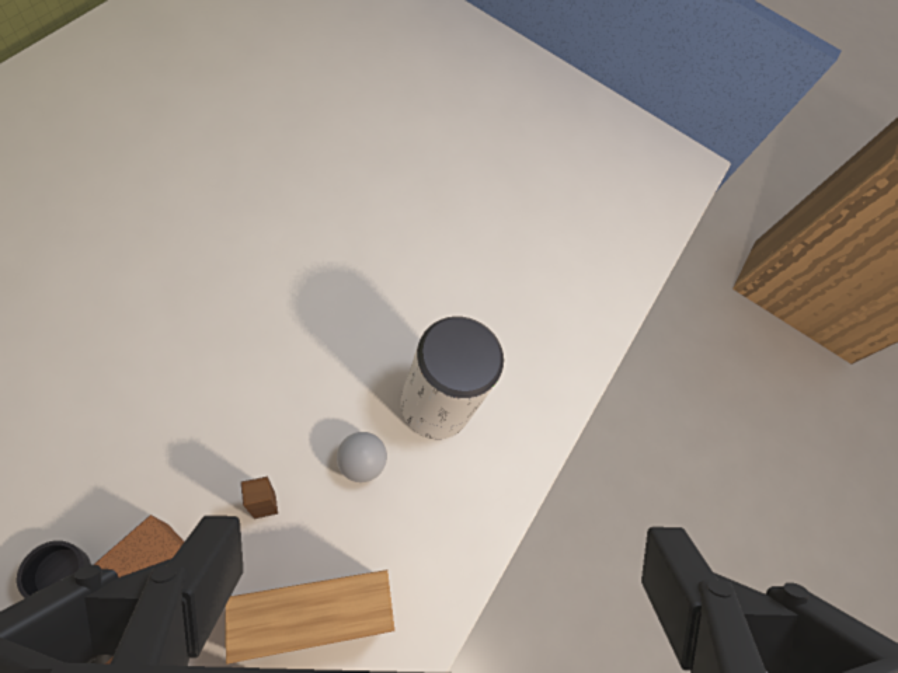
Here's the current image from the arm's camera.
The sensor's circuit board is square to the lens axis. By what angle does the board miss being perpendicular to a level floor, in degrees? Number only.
63

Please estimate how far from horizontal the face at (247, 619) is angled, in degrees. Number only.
0

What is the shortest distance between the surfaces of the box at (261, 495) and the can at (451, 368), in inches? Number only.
5

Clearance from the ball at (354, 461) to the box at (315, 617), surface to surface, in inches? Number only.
3

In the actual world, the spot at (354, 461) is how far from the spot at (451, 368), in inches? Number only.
5

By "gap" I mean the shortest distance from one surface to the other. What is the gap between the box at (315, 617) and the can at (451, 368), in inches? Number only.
5

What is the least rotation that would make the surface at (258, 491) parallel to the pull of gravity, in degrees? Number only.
90

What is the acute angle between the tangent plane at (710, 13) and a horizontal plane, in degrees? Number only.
90

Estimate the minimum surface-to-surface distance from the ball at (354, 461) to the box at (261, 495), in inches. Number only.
2

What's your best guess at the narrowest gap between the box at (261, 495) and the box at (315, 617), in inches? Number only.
2

